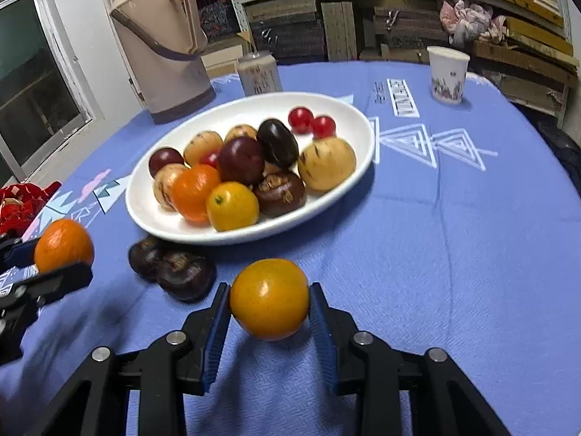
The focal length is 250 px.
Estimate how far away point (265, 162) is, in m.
0.192
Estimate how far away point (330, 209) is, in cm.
19.8
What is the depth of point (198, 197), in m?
0.186
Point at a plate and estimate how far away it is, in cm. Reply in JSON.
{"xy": [359, 121], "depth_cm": 22.7}
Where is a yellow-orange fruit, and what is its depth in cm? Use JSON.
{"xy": [270, 297], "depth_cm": 10.1}
